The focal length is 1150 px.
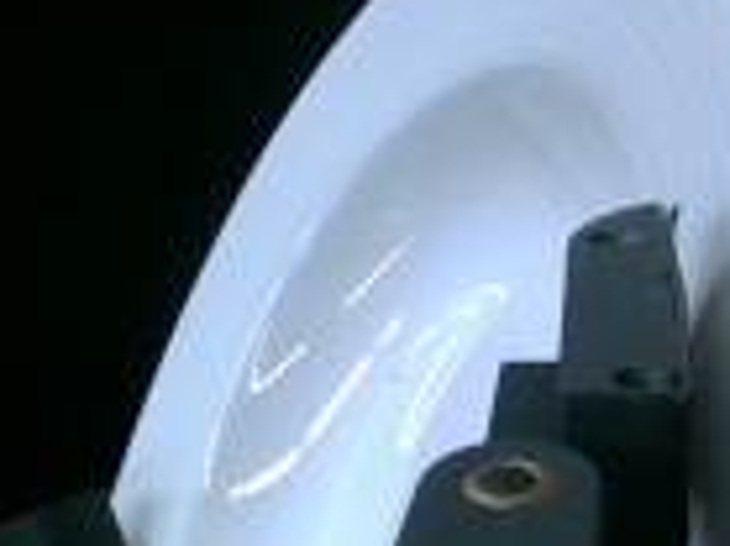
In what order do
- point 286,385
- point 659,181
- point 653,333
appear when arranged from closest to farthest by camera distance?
1. point 653,333
2. point 659,181
3. point 286,385

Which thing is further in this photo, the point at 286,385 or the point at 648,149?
the point at 286,385

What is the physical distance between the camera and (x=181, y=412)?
25.6 cm

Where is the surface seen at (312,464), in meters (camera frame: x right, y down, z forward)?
(-0.009, 0.038, 0.236)

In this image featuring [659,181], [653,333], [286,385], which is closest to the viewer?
[653,333]

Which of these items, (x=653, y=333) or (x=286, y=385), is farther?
(x=286, y=385)

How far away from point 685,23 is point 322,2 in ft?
4.075

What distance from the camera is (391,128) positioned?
21.9cm

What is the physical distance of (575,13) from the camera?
6.77 inches

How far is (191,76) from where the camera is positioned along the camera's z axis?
1.298 m

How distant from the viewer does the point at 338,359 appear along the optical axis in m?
0.236

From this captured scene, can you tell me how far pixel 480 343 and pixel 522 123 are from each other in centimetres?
4.1

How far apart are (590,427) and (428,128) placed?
0.457 ft

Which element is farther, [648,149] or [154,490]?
[154,490]

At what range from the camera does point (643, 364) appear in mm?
78

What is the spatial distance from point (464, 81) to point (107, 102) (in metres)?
1.118

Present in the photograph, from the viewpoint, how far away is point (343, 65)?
23.4cm

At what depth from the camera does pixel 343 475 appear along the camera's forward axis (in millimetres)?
231

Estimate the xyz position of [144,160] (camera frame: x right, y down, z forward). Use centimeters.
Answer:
(-22.1, -12.0, 128.3)

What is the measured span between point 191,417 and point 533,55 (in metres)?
0.115

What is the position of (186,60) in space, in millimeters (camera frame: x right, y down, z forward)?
(-183, -229, 1297)

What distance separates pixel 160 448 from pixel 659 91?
15.2 cm

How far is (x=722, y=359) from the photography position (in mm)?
93
